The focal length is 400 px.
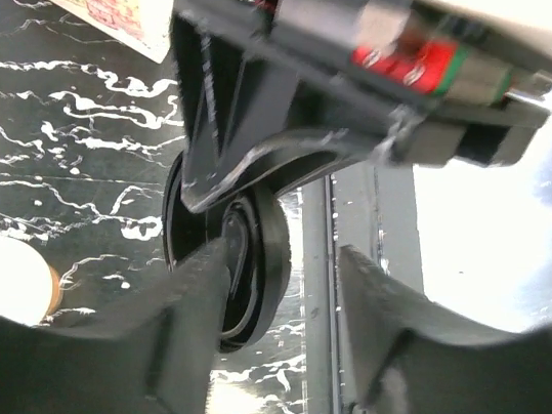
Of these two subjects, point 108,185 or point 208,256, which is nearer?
point 208,256

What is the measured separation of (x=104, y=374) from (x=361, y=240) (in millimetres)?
468

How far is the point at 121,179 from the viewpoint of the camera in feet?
1.479

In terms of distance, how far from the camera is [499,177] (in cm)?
56.9

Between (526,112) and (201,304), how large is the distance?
93 mm

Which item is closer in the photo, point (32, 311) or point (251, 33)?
point (251, 33)

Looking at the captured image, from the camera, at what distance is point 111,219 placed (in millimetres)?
439

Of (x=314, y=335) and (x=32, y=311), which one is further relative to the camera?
(x=314, y=335)

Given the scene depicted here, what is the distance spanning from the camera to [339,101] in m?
0.093

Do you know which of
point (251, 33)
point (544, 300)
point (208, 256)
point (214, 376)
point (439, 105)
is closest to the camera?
point (439, 105)

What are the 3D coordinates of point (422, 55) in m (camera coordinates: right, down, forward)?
(0.026, -0.027, 0.070)

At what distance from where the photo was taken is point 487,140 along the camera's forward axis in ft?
0.324

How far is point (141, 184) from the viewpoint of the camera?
1.491 ft

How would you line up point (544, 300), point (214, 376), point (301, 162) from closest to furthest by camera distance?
point (301, 162) → point (214, 376) → point (544, 300)

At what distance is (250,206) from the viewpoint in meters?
0.145

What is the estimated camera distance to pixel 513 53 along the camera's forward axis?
7.5 centimetres

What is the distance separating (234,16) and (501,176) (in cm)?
57.8

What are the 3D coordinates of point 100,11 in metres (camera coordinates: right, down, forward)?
(-0.195, -0.217, 0.444)

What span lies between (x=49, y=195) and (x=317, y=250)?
30.6 centimetres

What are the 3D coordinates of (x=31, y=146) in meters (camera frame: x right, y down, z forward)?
(-0.265, -0.066, 0.436)

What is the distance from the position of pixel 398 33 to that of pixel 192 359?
81 mm

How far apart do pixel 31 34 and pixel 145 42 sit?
0.131 metres

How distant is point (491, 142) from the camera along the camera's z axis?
9.8 centimetres
